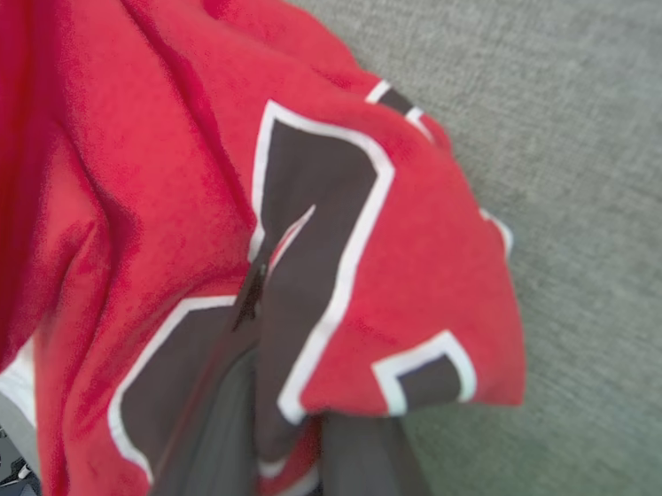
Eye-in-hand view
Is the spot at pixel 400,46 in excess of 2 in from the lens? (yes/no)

Yes.

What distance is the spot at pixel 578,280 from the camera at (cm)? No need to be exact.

8 cm.

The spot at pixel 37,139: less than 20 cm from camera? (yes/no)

Yes.

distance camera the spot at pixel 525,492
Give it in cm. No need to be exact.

9 cm.

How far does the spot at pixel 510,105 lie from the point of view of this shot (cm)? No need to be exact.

8 cm.

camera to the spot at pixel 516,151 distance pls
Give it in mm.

80 mm.

